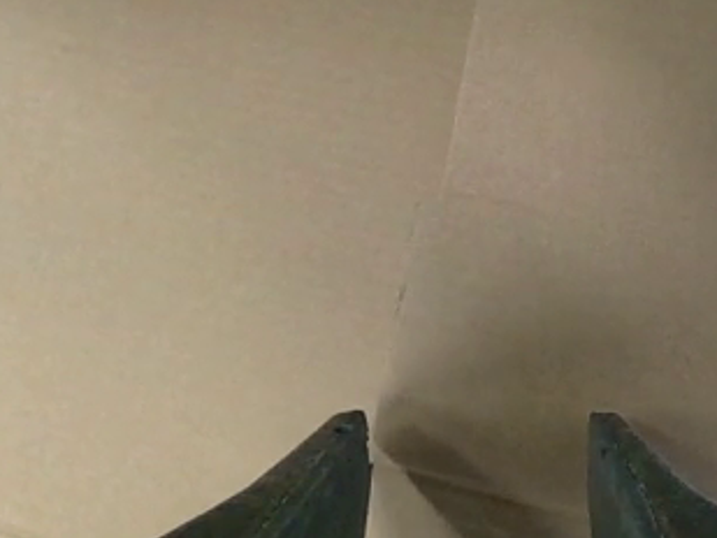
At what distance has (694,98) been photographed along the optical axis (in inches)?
5.32

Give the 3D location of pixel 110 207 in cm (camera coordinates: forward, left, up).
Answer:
(25.3, 6.4, 1.6)

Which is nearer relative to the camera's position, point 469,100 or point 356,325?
point 469,100

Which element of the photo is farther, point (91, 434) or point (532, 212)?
point (91, 434)

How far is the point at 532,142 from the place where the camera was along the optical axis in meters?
0.145

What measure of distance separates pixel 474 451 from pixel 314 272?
3.41 inches

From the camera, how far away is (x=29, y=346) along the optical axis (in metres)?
0.268

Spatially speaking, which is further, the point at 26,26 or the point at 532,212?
the point at 26,26

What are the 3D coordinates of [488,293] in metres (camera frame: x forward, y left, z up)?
(0.149, -0.021, -0.004)

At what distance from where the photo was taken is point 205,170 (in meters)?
0.239

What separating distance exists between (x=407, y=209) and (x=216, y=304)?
0.057 meters

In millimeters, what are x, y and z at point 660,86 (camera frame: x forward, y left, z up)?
(137, -47, 28)

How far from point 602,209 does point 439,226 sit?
0.089ft

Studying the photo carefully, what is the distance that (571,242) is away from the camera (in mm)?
143

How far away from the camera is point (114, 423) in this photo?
255 millimetres

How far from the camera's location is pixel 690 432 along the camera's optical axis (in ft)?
0.447

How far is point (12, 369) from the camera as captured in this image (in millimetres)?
271

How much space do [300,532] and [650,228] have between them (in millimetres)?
73

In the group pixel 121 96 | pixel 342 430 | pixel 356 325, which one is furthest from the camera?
pixel 121 96

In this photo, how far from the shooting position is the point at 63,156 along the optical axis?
0.259 meters

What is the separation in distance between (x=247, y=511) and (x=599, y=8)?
0.302 ft

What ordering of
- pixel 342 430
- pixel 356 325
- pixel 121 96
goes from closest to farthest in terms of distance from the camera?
pixel 342 430, pixel 356 325, pixel 121 96

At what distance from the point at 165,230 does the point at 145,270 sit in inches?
0.49
